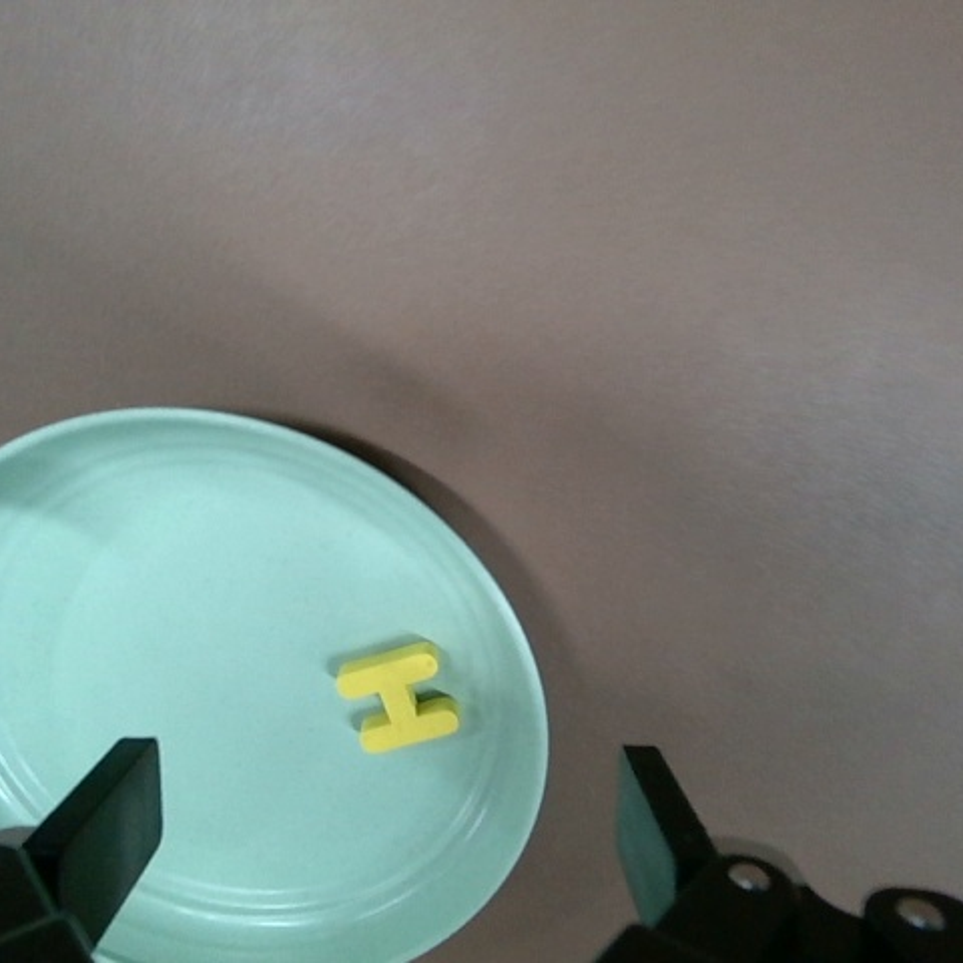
What's the hand-relative offset to the green plate at pixel [167, 572]? Round it.
Answer: Your fingertips get to the green plate at pixel [167, 572] if you move the hand 7 centimeters to the left, 3 centimeters up and 7 centimeters forward.
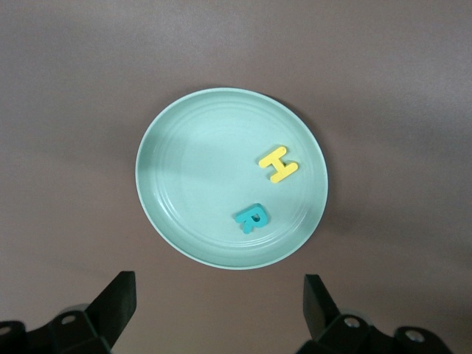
What's the hand-relative offset to the green plate at pixel [200, 176]? Round it.
Answer: Your fingertips get to the green plate at pixel [200, 176] if you move the hand 3 centimeters to the left, 5 centimeters up and 16 centimeters forward.
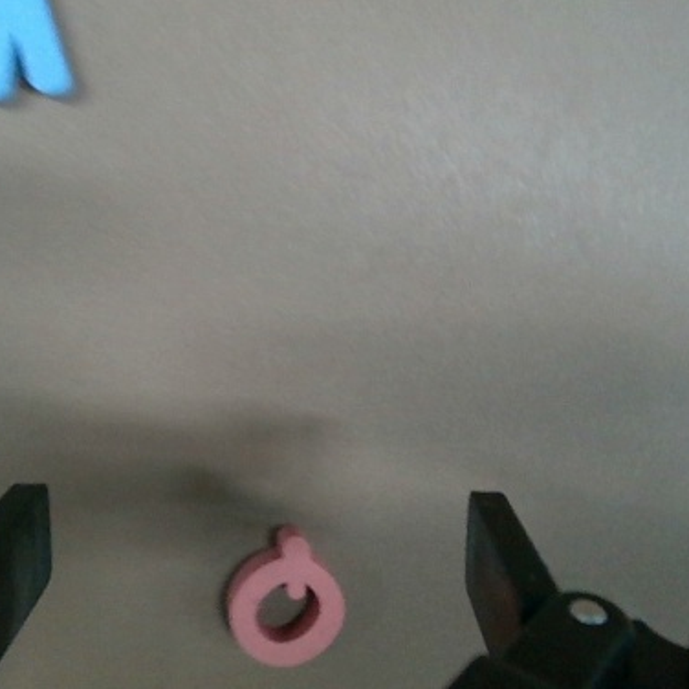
What's the hand-relative offset to the blue letter at pixel [15, 30]? Round it.
Answer: Your fingertips get to the blue letter at pixel [15, 30] if you move the hand 6 centimeters to the left, 12 centimeters up and 2 centimeters forward.
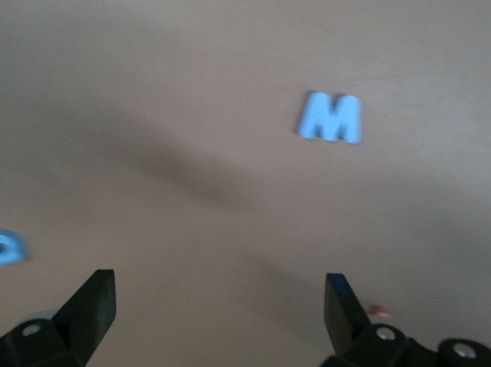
What's the hand-relative offset to the blue letter at pixel [331, 121]? Round it.
Answer: Your fingertips get to the blue letter at pixel [331, 121] if you move the hand 7 centimeters to the right, 8 centimeters up and 8 centimeters forward.
